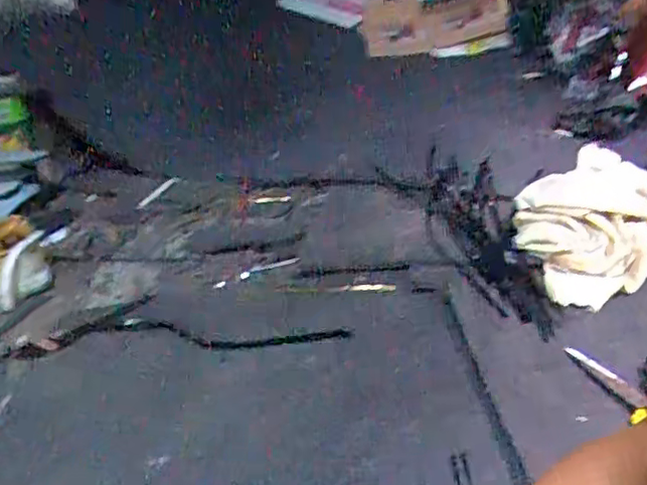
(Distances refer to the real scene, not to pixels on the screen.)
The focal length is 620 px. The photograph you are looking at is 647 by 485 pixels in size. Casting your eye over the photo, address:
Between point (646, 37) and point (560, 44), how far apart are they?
0.697ft

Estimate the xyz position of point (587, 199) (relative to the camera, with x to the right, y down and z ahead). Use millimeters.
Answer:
(440, -72, 1010)

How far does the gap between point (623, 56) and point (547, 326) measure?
0.765m

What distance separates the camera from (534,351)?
836 millimetres

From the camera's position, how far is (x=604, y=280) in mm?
929

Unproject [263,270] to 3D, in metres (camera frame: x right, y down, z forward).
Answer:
(-0.111, 0.051, 1.152)

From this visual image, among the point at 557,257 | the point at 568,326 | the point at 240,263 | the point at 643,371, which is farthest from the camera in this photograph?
the point at 240,263

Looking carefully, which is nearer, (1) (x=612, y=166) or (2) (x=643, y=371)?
(2) (x=643, y=371)

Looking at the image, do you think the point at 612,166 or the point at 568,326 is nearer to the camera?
the point at 568,326

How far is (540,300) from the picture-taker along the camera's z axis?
907 mm

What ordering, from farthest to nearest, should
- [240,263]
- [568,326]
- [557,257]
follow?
[240,263]
[557,257]
[568,326]

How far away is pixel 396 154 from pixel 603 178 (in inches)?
14.00

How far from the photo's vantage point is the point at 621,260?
3.108 feet

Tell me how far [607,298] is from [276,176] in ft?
1.763

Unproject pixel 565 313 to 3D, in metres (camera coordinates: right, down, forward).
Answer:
(0.356, 0.104, 0.890)

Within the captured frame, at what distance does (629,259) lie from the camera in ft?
3.108

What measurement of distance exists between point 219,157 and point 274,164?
11.7 cm

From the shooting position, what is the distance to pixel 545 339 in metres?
0.846

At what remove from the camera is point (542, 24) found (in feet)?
4.577

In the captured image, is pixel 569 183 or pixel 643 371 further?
pixel 569 183

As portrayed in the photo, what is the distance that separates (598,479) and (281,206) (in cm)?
76.1

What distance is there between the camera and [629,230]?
971 millimetres

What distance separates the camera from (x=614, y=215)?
3.243ft
